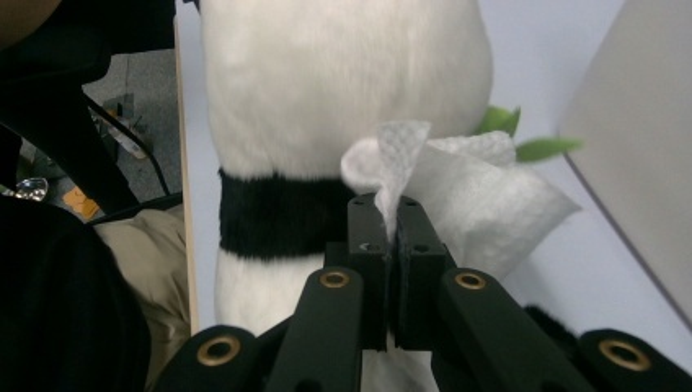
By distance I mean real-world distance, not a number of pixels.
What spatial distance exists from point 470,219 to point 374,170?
35 millimetres

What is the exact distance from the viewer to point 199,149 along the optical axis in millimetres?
341

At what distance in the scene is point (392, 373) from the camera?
0.09 meters

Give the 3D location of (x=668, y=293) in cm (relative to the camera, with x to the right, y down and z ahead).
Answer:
(21.2, 6.4, 23.1)

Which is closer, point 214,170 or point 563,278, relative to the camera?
point 563,278

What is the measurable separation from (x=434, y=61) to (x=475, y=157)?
0.04 m

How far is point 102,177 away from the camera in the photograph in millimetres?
531

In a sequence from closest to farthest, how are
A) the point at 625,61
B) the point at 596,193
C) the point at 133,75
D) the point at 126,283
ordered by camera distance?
the point at 625,61
the point at 596,193
the point at 126,283
the point at 133,75

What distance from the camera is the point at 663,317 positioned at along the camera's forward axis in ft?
0.74

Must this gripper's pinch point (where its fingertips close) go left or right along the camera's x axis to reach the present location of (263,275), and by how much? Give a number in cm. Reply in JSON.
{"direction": "left", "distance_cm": 4.2}

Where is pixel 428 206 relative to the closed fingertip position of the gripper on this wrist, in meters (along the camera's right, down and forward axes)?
(0.020, -0.003, 0.010)

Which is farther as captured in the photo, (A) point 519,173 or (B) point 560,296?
(B) point 560,296

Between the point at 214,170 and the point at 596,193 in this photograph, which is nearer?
the point at 596,193

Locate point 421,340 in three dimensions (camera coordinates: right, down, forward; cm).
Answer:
(1.7, 3.2, 7.9)

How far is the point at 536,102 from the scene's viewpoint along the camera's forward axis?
325 millimetres

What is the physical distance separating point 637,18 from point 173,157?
4.254ft

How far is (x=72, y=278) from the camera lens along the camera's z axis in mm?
328

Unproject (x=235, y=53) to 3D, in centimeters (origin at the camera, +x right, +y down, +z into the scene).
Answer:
(-4.1, -5.3, 13.1)

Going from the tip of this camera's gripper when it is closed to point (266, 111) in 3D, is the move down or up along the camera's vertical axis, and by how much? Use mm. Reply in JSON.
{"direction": "up", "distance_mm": 39}

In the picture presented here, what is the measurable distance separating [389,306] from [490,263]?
49mm

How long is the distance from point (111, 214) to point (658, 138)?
2.146ft

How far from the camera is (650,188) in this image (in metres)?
0.21

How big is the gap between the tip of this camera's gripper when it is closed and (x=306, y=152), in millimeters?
44

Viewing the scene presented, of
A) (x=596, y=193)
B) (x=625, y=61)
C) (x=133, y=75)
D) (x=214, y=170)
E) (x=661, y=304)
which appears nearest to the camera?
(x=625, y=61)

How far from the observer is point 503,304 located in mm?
62

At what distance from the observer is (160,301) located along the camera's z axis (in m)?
0.38

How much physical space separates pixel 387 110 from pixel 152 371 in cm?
36.3
